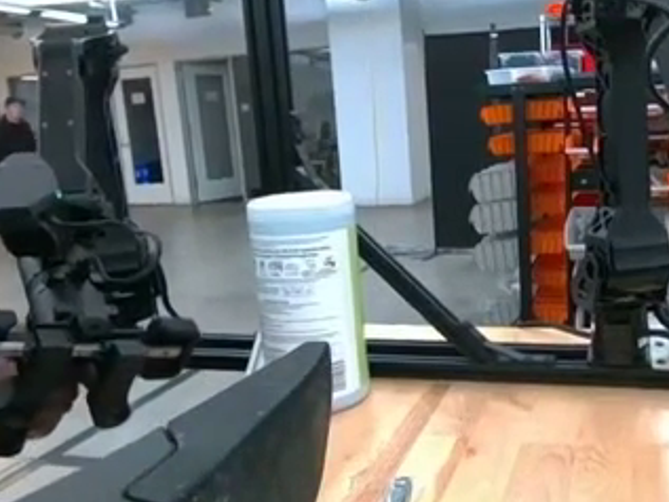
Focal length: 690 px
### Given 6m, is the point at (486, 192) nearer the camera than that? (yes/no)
Yes

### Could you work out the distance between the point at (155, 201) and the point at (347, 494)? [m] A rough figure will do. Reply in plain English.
A straight line from the point at (155, 201) to the point at (347, 494) would be 5.7m long.

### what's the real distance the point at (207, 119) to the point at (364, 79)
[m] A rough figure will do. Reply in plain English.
The 3D distance between the point at (207, 119) and the point at (364, 79) comes to 1.3m.

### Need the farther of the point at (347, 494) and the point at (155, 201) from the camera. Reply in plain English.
In terms of distance to the camera, between the point at (347, 494) and the point at (155, 201) the larger belongs to the point at (155, 201).

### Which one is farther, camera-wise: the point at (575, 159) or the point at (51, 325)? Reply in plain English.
Out of the point at (575, 159) and the point at (51, 325), the one further from the camera is the point at (575, 159).

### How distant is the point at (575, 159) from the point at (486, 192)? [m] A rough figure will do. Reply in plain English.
A straight line from the point at (486, 192) to the point at (575, 159) would be 0.6m long.

